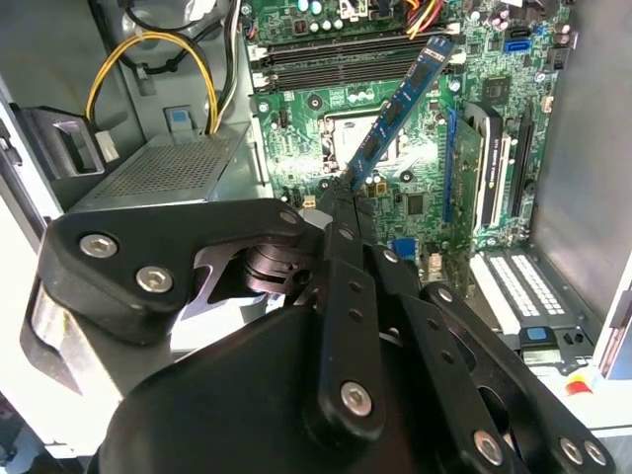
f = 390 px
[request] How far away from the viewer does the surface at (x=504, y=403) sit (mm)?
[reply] Around 91 millimetres.
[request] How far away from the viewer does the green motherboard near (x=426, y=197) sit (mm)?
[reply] Around 367 millimetres.
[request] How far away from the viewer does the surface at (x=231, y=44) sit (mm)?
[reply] Around 298 millimetres.
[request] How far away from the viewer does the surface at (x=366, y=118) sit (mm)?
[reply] Around 324 millimetres.
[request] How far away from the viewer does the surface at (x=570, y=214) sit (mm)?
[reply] Around 316 millimetres.
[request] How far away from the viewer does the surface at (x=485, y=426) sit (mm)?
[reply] Around 70 millimetres.
